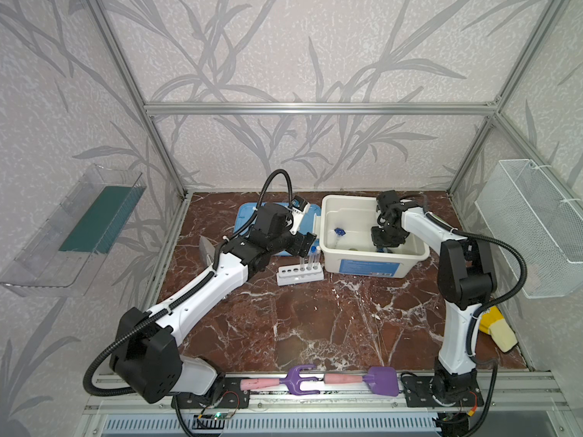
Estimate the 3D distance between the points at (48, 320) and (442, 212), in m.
1.297
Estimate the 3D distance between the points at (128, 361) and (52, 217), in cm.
42.5
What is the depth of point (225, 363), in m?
0.810
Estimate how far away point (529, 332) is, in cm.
87.3
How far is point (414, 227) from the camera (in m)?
0.707
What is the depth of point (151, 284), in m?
1.021
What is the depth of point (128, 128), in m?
0.924
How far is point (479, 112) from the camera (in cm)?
98.3
